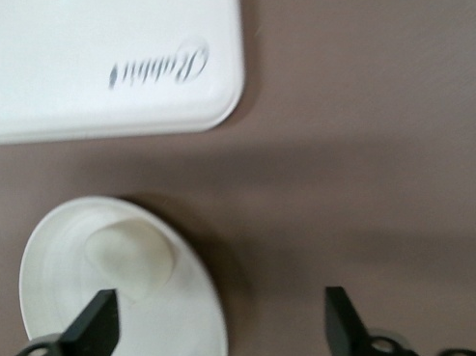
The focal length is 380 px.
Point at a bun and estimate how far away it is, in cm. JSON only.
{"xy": [128, 261], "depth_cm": 29.7}
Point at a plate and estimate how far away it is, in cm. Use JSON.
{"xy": [176, 332], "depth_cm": 29.5}
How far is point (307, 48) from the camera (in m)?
0.236
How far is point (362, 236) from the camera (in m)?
0.238
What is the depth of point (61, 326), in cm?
32.9
